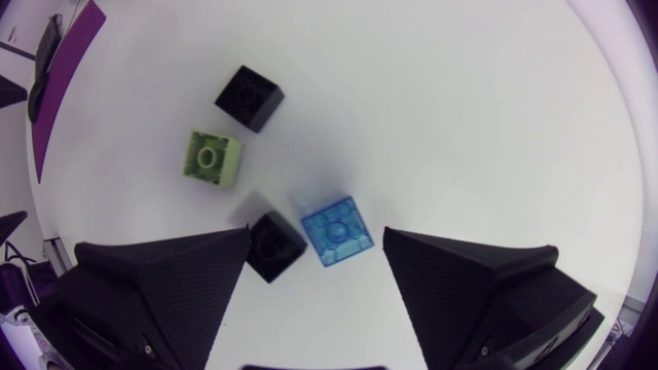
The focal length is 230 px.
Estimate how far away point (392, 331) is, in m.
0.142
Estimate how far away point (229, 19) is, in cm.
16.0
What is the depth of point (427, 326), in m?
0.069
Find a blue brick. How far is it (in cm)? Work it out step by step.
Position in the image: (334, 226)
Edges: (312, 243), (362, 220)
Apparent size = √((362 − 312)² + (243 − 220)²) = 55 px
True size ≈ 3.1 cm
Distance from the camera = focal length × true size / apparent size = 230 × 3.1 / 55 = 13.0 cm
